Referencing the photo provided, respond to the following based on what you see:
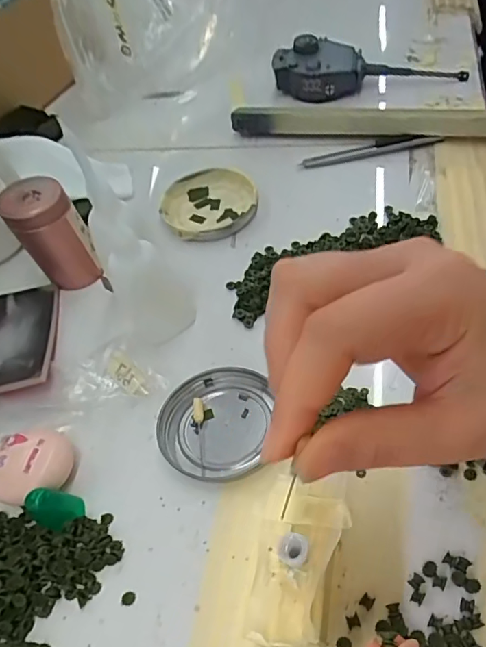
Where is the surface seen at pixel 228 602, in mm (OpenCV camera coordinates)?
(-9, 149, 234)

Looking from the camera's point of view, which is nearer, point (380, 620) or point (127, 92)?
point (380, 620)

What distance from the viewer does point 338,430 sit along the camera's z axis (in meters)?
0.134

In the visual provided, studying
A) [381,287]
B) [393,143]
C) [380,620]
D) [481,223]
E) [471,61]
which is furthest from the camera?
[471,61]

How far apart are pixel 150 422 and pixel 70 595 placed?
0.361 ft

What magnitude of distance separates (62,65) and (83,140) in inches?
2.40

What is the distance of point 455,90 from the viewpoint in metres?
0.516

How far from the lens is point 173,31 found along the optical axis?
24.50 inches

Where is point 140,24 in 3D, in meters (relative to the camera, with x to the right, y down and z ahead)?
(-0.088, -0.281, 0.608)

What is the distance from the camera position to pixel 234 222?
0.435 m

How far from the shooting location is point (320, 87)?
1.747 feet

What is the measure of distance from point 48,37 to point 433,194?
39.5 centimetres

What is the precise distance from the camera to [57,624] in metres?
0.249

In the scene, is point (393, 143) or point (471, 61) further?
point (471, 61)

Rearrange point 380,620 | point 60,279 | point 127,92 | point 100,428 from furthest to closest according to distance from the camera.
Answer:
1. point 127,92
2. point 60,279
3. point 100,428
4. point 380,620

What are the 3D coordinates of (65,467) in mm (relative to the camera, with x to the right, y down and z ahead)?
(-103, 90, 299)

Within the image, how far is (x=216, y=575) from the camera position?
24.6 cm

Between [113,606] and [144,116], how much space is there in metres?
0.503

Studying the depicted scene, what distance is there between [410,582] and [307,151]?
0.390 meters

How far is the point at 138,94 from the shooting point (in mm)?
604

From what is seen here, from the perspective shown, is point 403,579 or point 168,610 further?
point 168,610

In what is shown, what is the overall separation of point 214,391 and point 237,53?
0.428 metres

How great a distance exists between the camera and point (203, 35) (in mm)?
618
